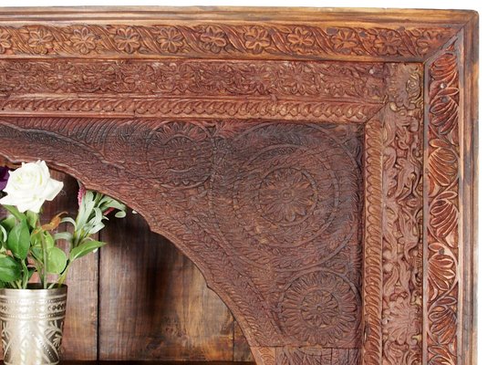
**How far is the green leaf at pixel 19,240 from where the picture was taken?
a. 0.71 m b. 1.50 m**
b. 1.50 m

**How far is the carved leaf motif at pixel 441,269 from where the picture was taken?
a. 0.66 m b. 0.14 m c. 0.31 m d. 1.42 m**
d. 1.42 m

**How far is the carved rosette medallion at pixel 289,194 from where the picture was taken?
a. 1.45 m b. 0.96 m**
a. 1.45 m

